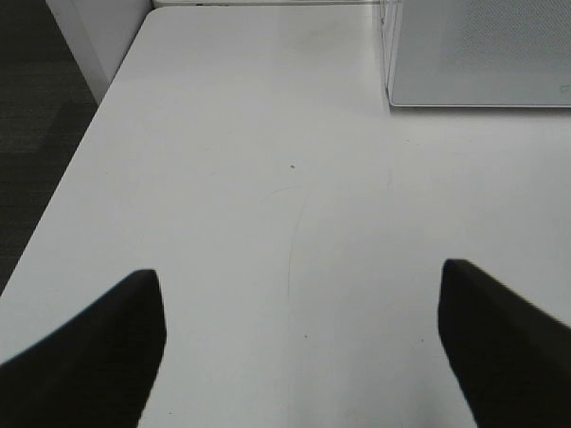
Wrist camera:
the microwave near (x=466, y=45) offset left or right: Right: 17 centimetres
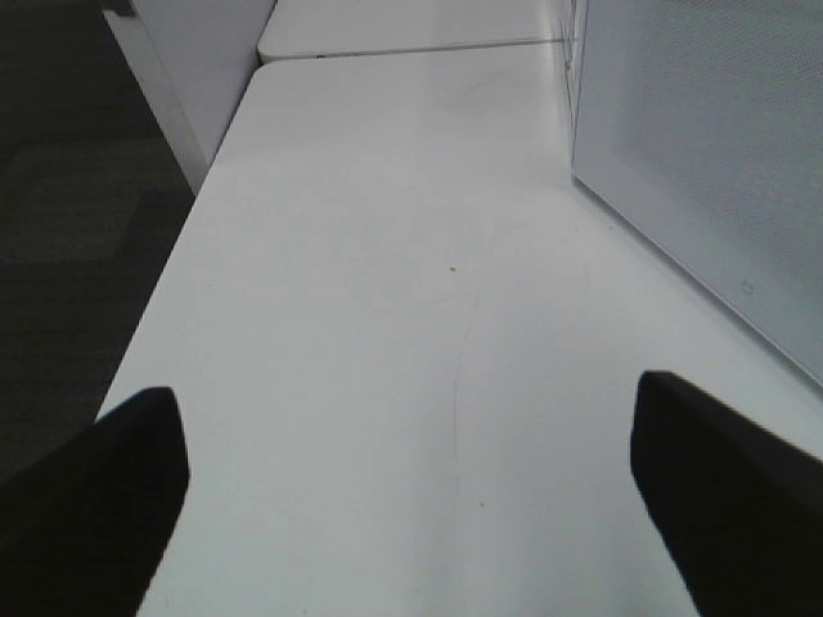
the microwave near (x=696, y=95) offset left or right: Right: 17 centimetres
